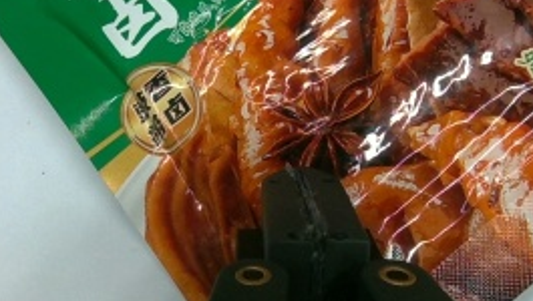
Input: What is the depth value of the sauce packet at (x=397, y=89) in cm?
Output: 11.2
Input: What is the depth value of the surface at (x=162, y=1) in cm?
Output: 13.5
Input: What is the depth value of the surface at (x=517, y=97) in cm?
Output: 10.7
